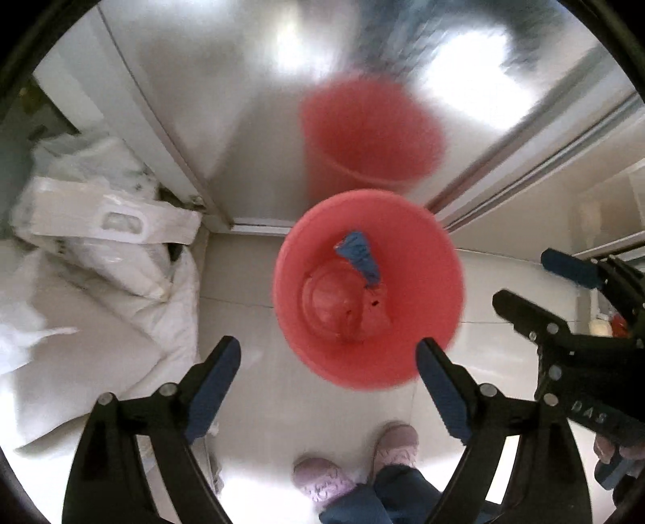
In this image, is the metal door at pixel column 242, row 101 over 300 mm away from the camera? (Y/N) N.
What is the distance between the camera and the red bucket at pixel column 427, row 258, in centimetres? Approx. 27.6 cm.
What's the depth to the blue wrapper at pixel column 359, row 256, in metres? Approx. 0.323 m.
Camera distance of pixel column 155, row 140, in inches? Approx. 6.0 in.
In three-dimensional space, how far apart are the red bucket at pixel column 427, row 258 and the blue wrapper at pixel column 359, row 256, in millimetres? Approx. 91 mm.
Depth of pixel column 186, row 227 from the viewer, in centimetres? Approx. 28.8 cm.
